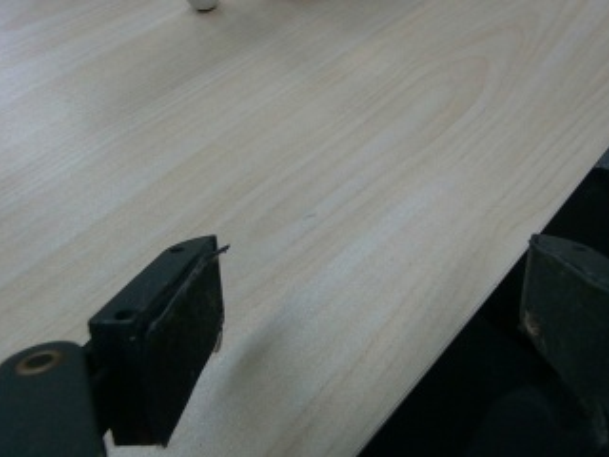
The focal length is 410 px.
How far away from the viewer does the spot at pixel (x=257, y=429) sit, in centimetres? 10.6 centimetres
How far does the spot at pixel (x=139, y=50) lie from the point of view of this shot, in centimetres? 19.5 centimetres
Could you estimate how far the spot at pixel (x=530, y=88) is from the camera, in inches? 6.4 inches
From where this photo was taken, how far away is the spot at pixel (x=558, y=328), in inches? 3.0 inches
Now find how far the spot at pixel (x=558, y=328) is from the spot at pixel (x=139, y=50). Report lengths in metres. 0.199 metres
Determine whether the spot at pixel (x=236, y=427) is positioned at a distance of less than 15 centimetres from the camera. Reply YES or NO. YES
